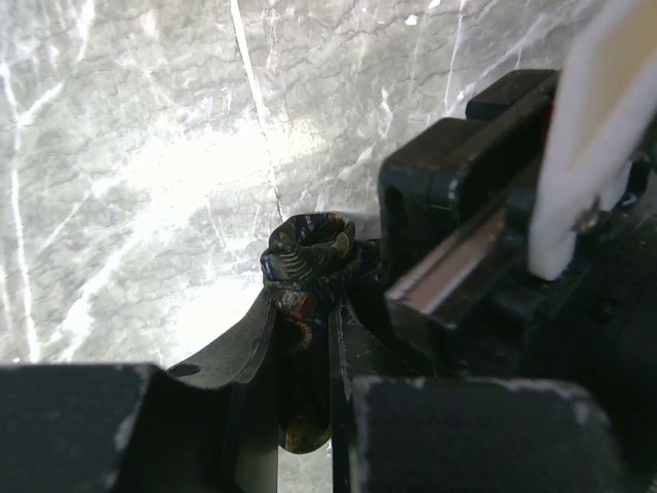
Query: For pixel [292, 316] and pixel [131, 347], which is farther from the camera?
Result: pixel [131, 347]
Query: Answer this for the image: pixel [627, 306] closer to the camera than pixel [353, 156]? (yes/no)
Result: Yes.
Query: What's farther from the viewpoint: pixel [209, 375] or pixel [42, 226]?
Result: pixel [42, 226]
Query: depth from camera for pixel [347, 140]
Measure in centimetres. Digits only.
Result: 17.2
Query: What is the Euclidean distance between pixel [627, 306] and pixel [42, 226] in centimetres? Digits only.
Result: 22.6
